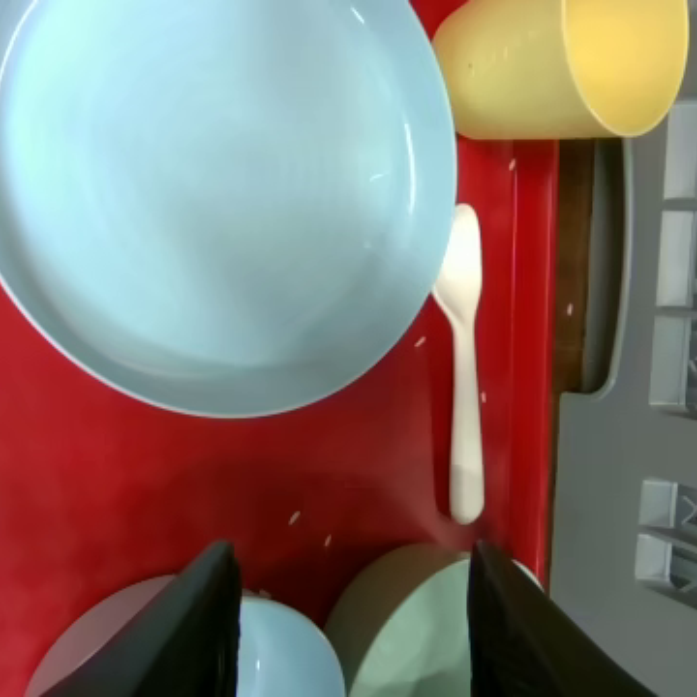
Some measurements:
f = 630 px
If the robot shifts sideways to the camera's right, does it go toward or away from the round plate @ (206, 148)?
away from
Would the red tray @ (16, 492) appear on the right or left if this photo were shown unmirrored?
left
